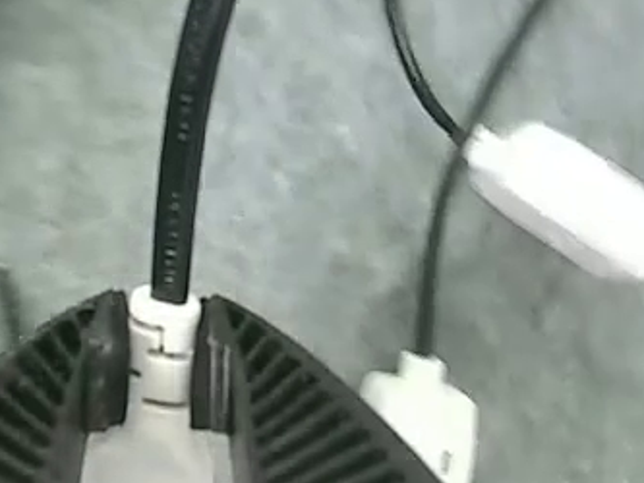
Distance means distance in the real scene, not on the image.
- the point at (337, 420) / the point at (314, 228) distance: 15.2 centimetres
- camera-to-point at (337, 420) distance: 10.6 centimetres
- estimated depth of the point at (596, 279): 28.4 centimetres
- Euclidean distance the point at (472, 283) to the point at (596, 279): 4.0 centimetres
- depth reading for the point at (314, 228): 25.6 centimetres
